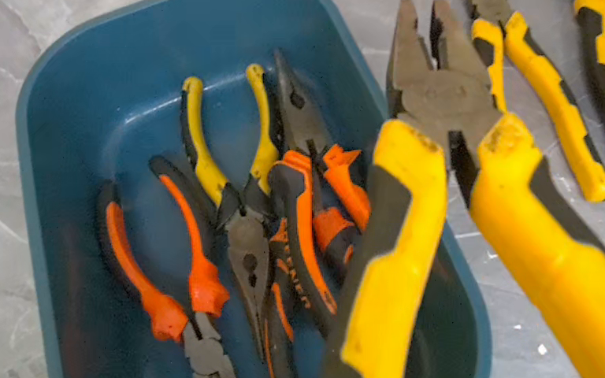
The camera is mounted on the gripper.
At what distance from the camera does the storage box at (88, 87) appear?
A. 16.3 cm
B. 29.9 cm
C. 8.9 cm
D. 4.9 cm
B
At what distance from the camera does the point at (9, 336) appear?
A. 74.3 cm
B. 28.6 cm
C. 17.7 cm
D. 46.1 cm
B
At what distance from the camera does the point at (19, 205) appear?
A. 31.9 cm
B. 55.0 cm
A
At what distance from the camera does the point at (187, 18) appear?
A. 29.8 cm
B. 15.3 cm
A
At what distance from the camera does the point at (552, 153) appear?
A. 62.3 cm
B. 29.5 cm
B
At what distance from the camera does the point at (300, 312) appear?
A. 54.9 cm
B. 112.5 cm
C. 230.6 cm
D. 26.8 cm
D
